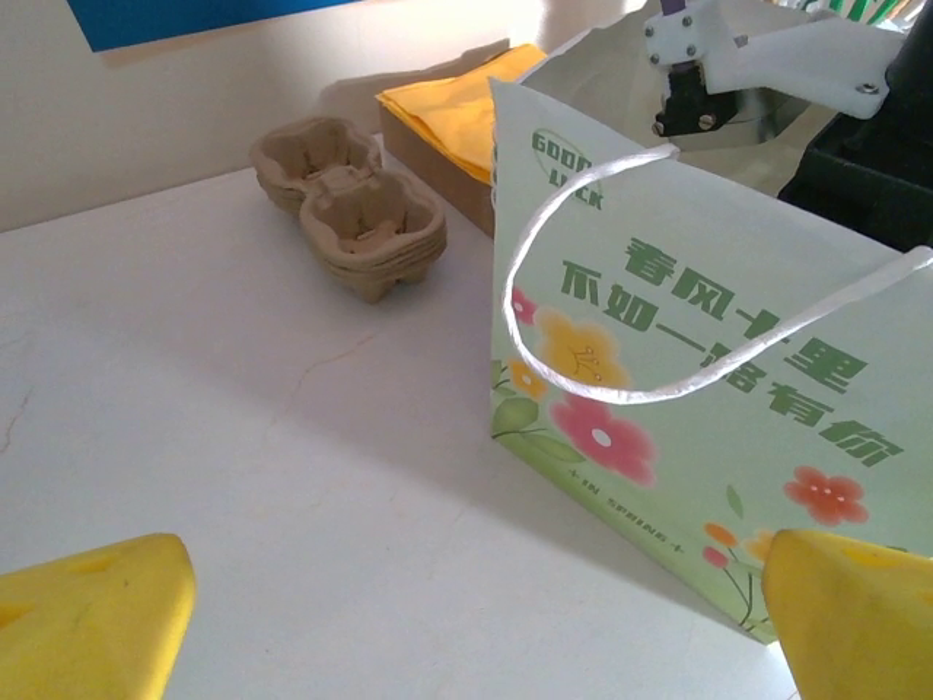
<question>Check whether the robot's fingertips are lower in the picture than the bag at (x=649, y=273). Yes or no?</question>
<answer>Yes</answer>
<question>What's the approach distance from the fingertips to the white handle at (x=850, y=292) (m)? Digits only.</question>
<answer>0.083</answer>
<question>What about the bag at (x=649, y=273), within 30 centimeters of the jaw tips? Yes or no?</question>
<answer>Yes</answer>
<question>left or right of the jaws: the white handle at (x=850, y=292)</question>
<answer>right</answer>
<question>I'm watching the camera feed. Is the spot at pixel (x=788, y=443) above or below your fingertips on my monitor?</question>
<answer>Above</answer>
